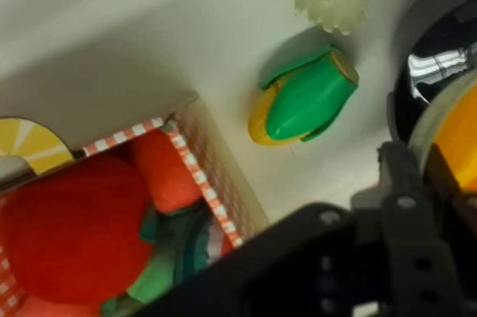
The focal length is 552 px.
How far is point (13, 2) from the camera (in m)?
0.344
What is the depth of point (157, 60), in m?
0.356
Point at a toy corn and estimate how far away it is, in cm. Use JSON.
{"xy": [308, 100], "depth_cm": 32.2}
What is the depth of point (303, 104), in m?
0.323
